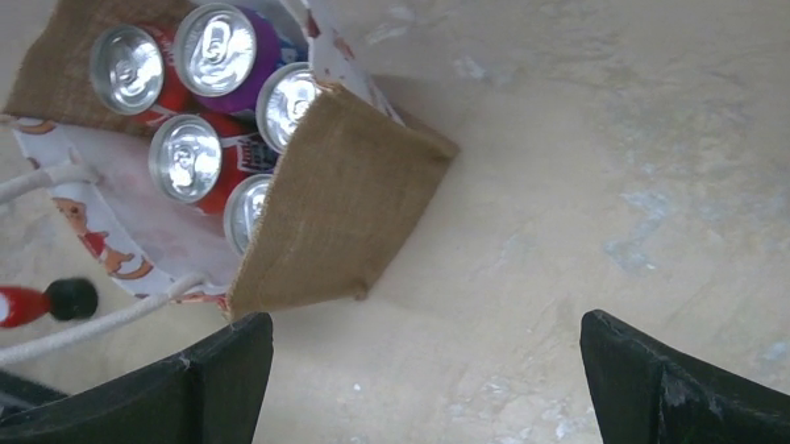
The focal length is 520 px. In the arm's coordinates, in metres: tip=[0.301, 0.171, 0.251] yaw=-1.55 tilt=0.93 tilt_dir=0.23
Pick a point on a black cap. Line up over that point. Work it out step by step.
Black cap: pixel (74, 298)
Going straight down, the gripper lands at: (518, 289)
Error right in the picture ≈ -0.394 m
Error up in the picture ≈ -0.009 m
Picture right, in the arm's axes = (cos(yaw), sin(yaw)) = (cos(-1.55), sin(-1.55)) = (0.021, -1.000)
Picture up, in the arm's axes = (-sin(yaw), cos(yaw)) = (1.000, 0.021)
Move = error right × picture right + error up × picture up = -0.394 × (0.021, -1.000) + (-0.009) × (1.000, 0.021) = (-0.017, 0.394) m
Goal = tip + move = (0.301, 0.171) + (-0.017, 0.394) = (0.284, 0.565) m
Length of the move = √((-0.017)² + 0.394²) = 0.394 m
Lined up to begin with (within 0.02 m)? 0.394 ≥ 0.02, so no
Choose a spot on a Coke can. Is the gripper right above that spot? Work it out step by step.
Coke can: pixel (136, 81)
Going straight down, the gripper lands at: (518, 289)
Error right in the picture ≈ -0.222 m
Error up in the picture ≈ 0.135 m
Picture right, in the arm's axes = (cos(yaw), sin(yaw)) = (cos(-1.55), sin(-1.55)) = (0.021, -1.000)
Picture up, in the arm's axes = (-sin(yaw), cos(yaw)) = (1.000, 0.021)
Move = error right × picture right + error up × picture up = -0.222 × (0.021, -1.000) + 0.135 × (1.000, 0.021) = (0.130, 0.225) m
Goal = tip + move = (0.301, 0.171) + (0.130, 0.225) = (0.431, 0.396) m
Length of the move = √(0.130² + 0.225²) = 0.260 m
Lined up (within 0.02 m)? 0.260 ≥ 0.02, so no
